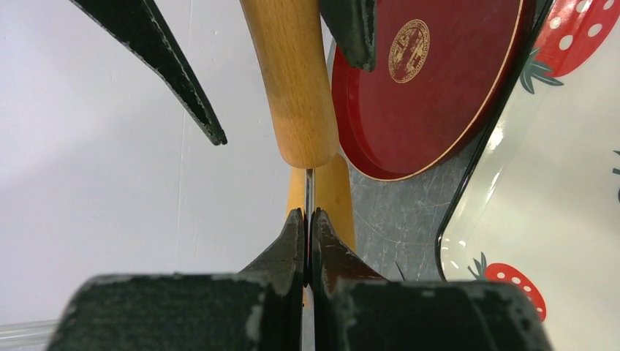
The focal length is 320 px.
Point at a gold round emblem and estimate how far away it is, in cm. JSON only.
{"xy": [409, 39], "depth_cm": 36.3}
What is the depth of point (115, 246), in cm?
61.0
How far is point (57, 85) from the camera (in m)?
0.473
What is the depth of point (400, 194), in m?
0.374
